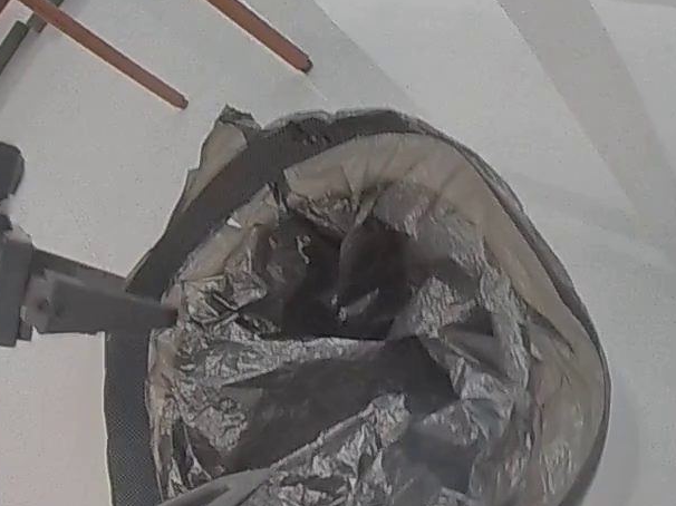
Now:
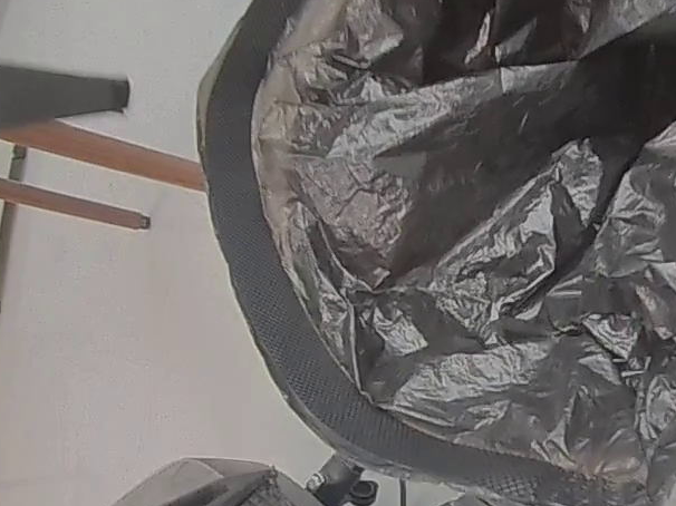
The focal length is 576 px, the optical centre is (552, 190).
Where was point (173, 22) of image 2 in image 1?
[159, 149]
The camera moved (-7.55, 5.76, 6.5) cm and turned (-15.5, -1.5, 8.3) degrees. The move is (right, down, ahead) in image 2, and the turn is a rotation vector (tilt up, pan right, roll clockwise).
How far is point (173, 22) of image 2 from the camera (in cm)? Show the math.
Same point in image 1: (159, 149)
Lens distortion: too large to triangulate
Depth ≈ 81.2 cm
